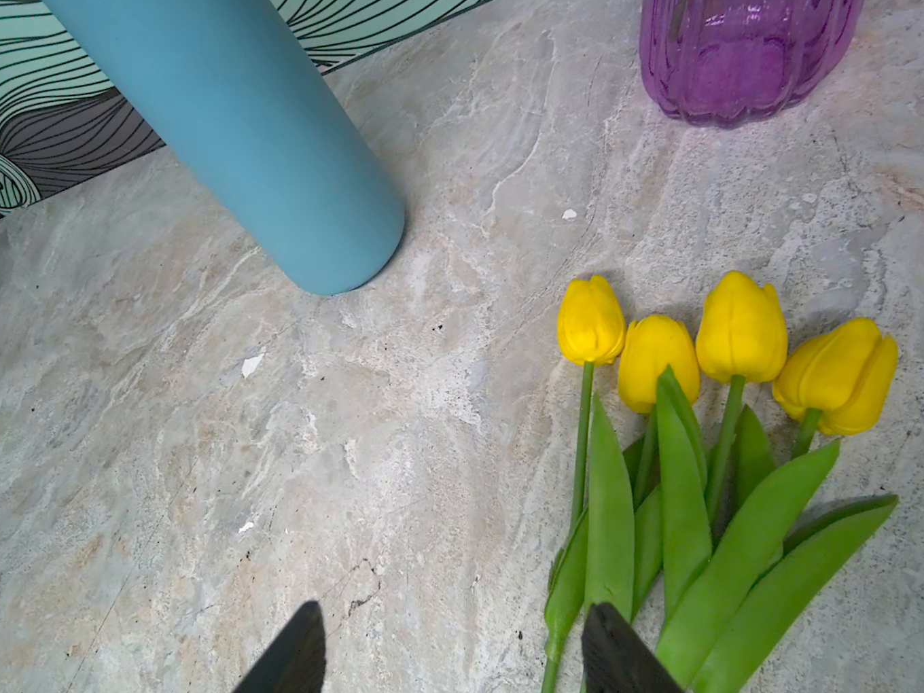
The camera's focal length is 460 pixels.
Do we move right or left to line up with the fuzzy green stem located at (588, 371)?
Right.

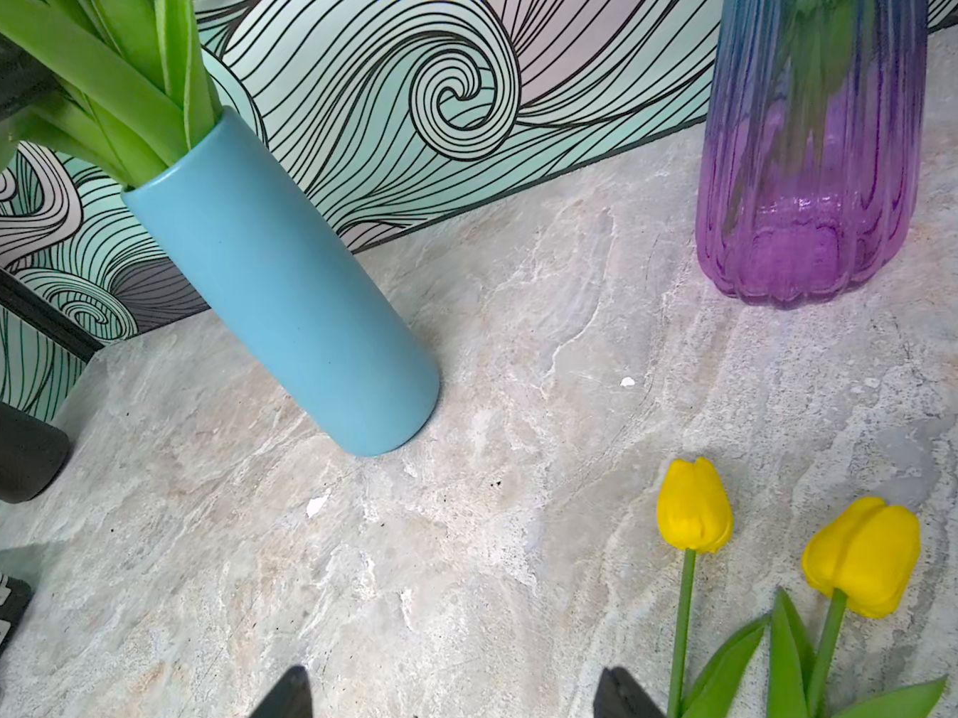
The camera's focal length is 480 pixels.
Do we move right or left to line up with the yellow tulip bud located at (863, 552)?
Right.

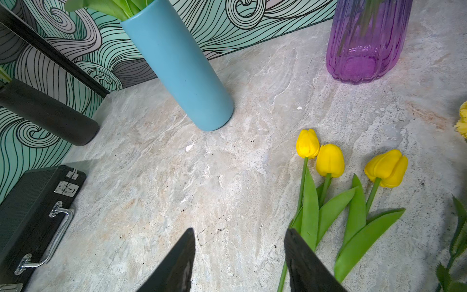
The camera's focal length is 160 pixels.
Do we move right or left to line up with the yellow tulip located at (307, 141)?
Right.

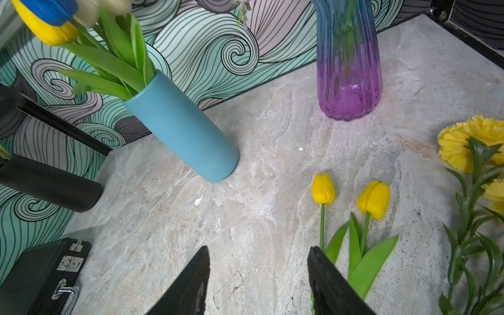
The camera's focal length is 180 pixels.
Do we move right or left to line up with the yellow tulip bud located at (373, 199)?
Right.

